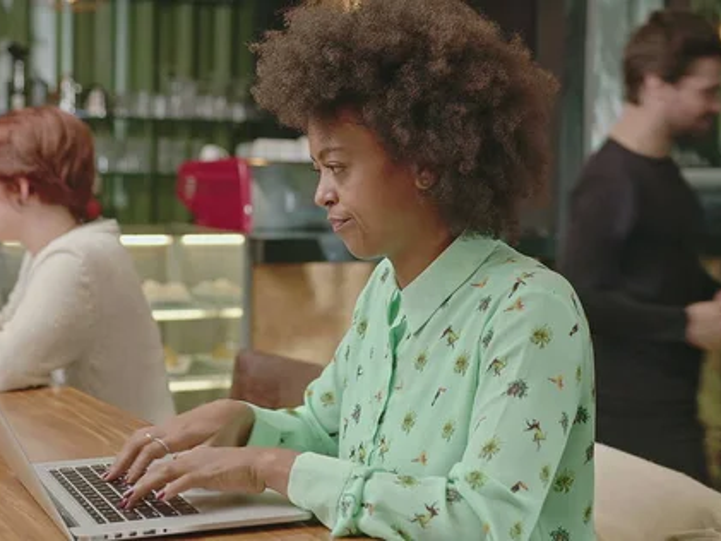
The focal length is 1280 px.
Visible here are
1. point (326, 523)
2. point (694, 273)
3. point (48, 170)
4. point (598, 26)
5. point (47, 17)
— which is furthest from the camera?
point (47, 17)

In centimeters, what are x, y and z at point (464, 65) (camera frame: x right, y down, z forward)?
(13, -25, 159)

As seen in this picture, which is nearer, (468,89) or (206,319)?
(468,89)

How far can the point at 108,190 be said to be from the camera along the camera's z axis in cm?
697

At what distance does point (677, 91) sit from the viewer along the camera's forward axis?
11.3 feet

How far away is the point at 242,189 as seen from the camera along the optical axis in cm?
470

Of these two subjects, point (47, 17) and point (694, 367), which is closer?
point (694, 367)

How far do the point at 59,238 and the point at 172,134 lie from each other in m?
4.23

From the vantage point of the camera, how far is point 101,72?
22.8ft

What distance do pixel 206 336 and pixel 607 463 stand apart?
109 inches

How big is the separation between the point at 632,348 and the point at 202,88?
4.20 m

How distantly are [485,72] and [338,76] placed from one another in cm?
19

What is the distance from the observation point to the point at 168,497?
154cm

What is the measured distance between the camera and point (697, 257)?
368 cm

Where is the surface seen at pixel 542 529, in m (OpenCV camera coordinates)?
(0.21, 0.30, 1.51)

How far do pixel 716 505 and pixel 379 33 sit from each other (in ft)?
2.94

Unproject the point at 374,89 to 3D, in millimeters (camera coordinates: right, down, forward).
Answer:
(17, -227, 1607)

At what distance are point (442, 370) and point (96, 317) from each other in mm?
1485

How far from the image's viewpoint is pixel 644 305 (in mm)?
3389

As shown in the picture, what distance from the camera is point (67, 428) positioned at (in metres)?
2.28

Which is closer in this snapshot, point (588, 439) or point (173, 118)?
point (588, 439)

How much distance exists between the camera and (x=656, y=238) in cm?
351

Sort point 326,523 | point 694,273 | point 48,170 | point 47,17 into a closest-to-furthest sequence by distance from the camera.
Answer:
point 326,523 → point 48,170 → point 694,273 → point 47,17
